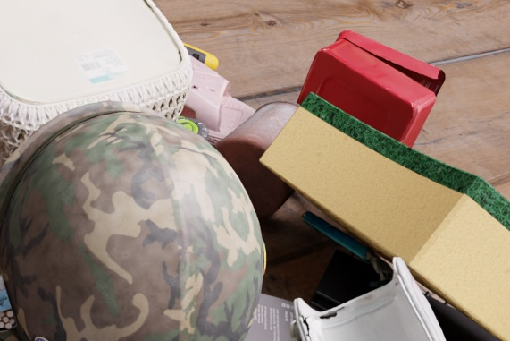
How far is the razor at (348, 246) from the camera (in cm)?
76.0
